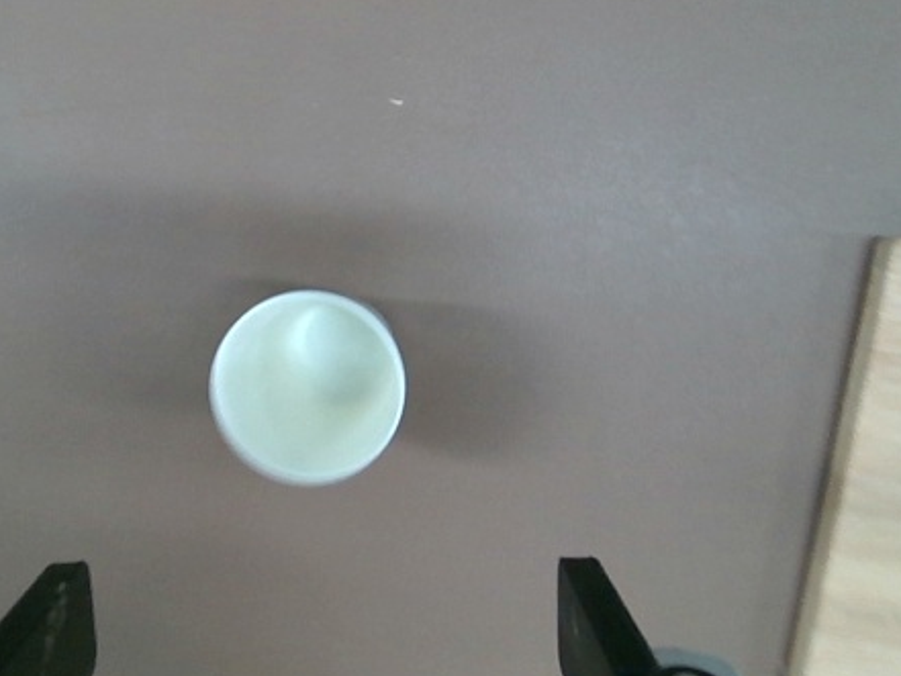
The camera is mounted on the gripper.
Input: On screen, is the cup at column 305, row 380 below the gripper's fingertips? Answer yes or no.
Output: No.
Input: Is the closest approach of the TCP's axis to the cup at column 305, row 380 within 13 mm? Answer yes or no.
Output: no
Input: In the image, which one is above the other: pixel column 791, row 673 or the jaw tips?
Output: In the image, the jaw tips are above pixel column 791, row 673.
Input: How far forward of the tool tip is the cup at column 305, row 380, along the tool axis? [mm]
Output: 226 mm or so.
